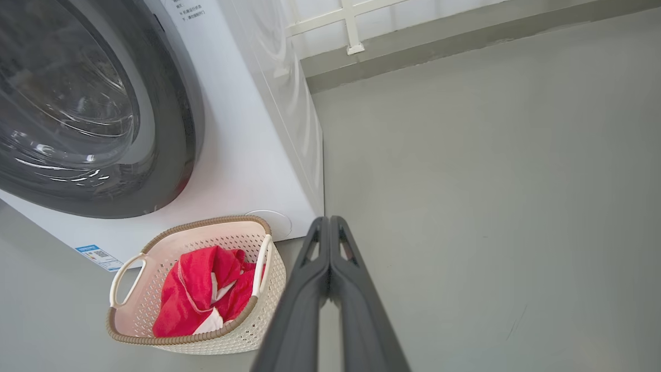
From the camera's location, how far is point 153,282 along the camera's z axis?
1.760 feet

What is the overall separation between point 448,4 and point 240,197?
121.6 cm

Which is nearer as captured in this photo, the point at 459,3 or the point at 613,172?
the point at 613,172

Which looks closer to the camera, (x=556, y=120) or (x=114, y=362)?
(x=114, y=362)

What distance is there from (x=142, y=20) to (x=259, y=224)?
1.151ft

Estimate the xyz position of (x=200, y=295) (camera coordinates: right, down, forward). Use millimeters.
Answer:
(-225, 190, 464)

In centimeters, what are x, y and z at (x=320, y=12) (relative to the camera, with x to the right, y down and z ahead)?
(-4.1, -71.3, 109.4)

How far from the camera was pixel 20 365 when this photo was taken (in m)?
0.587

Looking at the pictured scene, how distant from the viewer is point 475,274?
0.465 m

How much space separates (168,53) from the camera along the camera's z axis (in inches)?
11.83

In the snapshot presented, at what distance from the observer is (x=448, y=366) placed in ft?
1.264

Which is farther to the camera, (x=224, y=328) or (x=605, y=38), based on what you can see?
(x=605, y=38)

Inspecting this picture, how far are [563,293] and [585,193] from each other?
22.0 cm

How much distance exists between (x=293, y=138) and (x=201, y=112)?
17.4 centimetres

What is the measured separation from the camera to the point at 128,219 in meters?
0.548

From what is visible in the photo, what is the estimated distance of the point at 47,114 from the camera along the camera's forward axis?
1.381ft

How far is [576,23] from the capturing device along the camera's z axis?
98.0 cm

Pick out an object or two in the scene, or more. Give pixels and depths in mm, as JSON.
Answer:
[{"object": "white railing", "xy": [346, 13], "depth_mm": 1052}]
